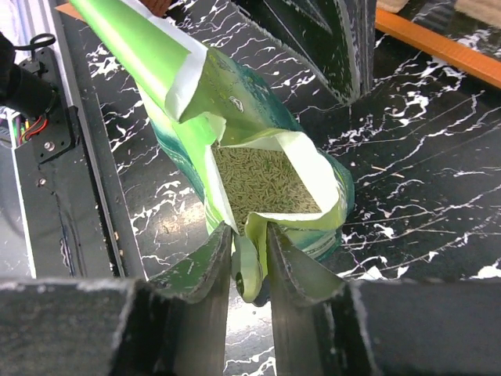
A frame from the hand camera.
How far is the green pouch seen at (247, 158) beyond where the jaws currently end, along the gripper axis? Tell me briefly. 0.020 m.
